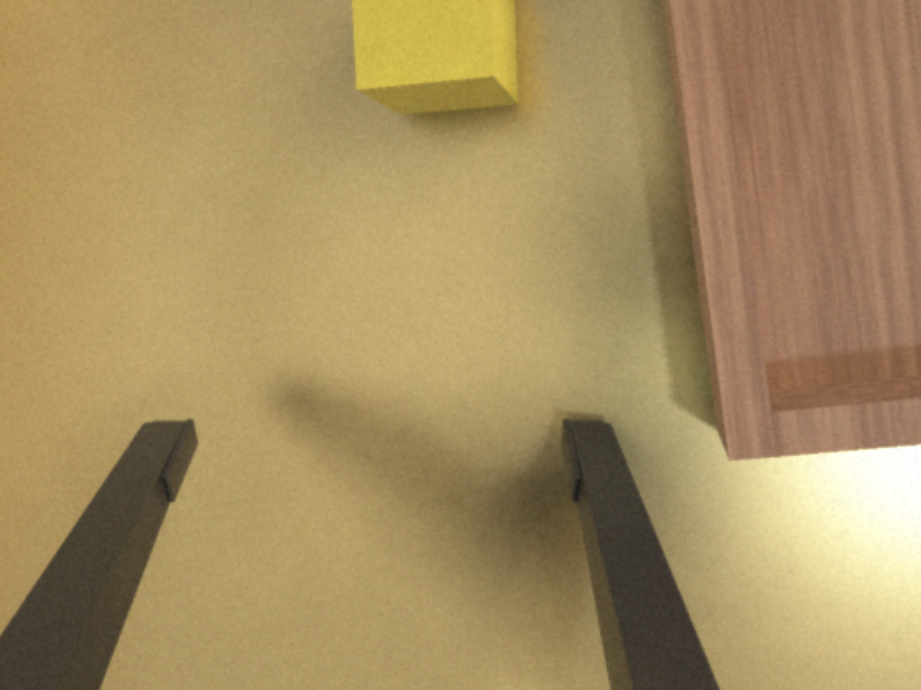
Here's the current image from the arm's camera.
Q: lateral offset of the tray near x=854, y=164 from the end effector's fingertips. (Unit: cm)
Right 7.8 cm

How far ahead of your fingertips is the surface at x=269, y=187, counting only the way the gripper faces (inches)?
Approximately 1.4 in

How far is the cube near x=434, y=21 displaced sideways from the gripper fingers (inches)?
Right 0.4 in

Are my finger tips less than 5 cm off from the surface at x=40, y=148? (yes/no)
No

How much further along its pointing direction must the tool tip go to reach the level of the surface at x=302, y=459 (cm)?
Approximately 1.0 cm

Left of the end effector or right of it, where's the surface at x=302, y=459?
Left

